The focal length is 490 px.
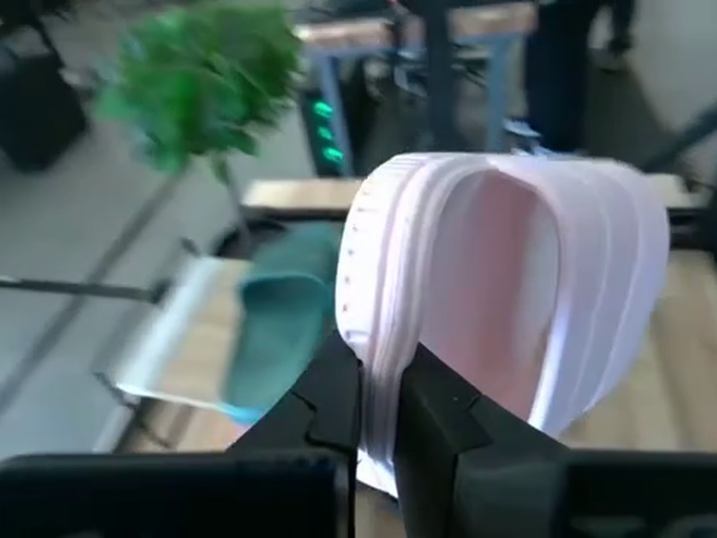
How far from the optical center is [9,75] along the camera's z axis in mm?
2815

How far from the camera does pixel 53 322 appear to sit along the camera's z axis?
6.911 ft

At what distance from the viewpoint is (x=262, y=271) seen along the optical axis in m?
0.502

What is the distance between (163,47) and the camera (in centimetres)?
44.2

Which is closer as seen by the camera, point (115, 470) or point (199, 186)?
point (115, 470)

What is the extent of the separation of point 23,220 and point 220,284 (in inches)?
110.29

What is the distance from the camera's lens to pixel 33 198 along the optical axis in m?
2.892

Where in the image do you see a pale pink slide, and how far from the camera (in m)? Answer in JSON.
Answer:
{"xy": [510, 284], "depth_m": 0.145}

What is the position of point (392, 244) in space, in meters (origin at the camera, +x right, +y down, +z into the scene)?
(0.006, -0.005, 0.092)

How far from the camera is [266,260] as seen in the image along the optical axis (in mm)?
517

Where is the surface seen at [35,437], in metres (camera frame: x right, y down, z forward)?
(-1.180, 0.613, 1.688)

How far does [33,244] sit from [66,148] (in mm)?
1019

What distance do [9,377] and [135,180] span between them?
4.623 feet

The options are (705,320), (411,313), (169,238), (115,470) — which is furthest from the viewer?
(169,238)

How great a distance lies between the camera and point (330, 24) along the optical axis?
1.613 metres

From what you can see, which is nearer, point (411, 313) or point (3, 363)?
point (411, 313)

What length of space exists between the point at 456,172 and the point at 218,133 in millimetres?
421

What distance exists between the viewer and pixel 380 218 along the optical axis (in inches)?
3.67
